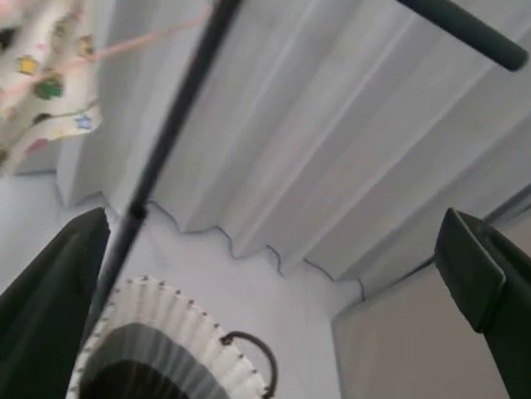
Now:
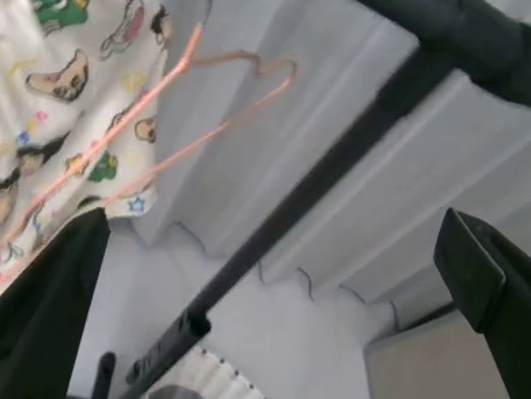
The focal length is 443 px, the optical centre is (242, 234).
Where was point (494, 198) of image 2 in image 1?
[439, 164]
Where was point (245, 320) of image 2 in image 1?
[216, 291]
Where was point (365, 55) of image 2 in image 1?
[305, 26]
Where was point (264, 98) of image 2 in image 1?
[220, 71]
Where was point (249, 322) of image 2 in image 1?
[220, 292]
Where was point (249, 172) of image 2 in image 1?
[213, 144]
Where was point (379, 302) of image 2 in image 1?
[346, 279]
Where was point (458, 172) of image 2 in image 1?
[402, 139]
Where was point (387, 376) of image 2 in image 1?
[353, 343]
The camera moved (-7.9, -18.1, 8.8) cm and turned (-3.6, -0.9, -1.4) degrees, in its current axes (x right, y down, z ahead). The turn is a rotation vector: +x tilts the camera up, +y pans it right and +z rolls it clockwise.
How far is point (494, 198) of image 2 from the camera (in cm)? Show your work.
In image 1: (439, 164)
Lens distortion: small
Without the rotation = (439, 164) rotated by (3.6, 0.9, 1.4) degrees = (452, 140)
Disparity in y = 140 - 198 = -58 px
Pixels from centre = 140 - 234 = -94 px
Depth = (focal length * move down - pixels from centre * move ahead) / disparity = (443 * (-18.1) - (-94) * 8.8) / (-58) = (-8018.3 - (-827.2)) / (-58) = -7191.1 / (-58) = 124.0 cm
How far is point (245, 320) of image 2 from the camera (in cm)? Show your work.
In image 1: (216, 291)
Lens distortion: small
Without the rotation = (216, 291) rotated by (3.6, 0.9, 1.4) degrees = (222, 262)
Disparity in y = 262 - 320 = -58 px
Pixels from centre = 262 - 234 = 28 px
Depth = (focal length * move down - pixels from centre * move ahead) / disparity = (443 * (-18.1) - 28 * 8.8) / (-58) = (-8018.3 - 246.4) / (-58) = -8264.7 / (-58) = 142.5 cm
